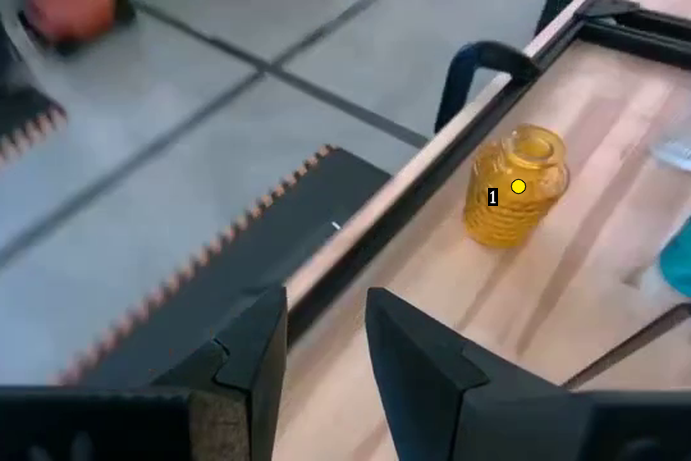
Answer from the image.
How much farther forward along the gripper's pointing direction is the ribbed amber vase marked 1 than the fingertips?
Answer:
It's 21.6 centimetres.
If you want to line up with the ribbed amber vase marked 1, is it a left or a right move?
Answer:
The answer is right.
